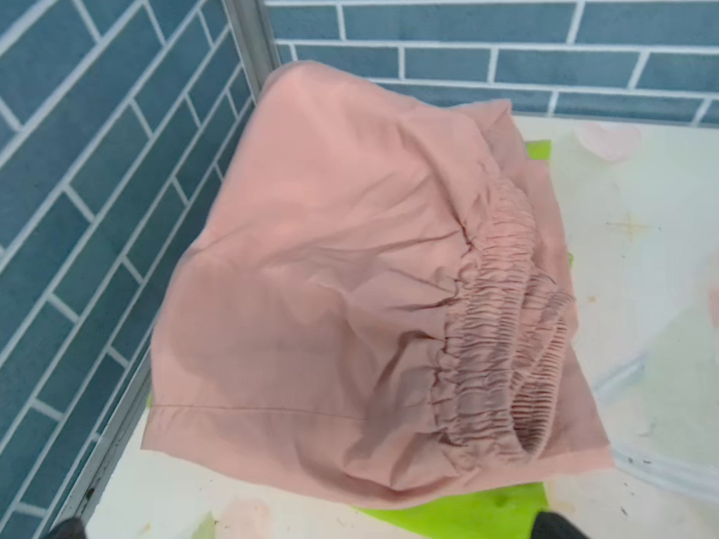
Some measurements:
From where the picture was taken, point (409,406) is about 254 mm away.
Along the camera's viewing axis, point (465,441) is 234 mm out.
The segment joining the pink shorts seen at (327,290) and point (316,36) has a length of 280 mm.
The green shorts seen at (465,521) appears at a camera distance of 278 mm.
Out of point (132,533) and point (643,200), closest to the camera is point (132,533).
